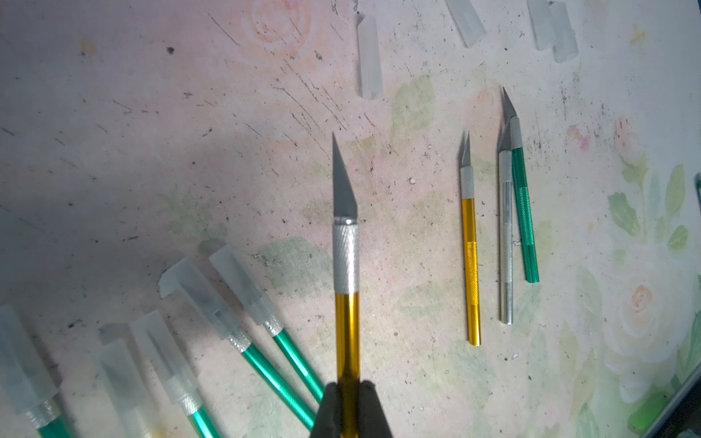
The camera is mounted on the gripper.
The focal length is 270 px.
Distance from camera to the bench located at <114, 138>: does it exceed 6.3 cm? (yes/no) yes
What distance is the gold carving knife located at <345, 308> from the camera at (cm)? ~8.4 cm
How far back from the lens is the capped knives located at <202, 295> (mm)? ~131 mm
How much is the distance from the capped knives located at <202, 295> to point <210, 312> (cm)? ~0.8 cm
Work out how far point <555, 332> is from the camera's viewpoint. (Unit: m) ~0.212 m
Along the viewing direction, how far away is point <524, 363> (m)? ~0.201 m
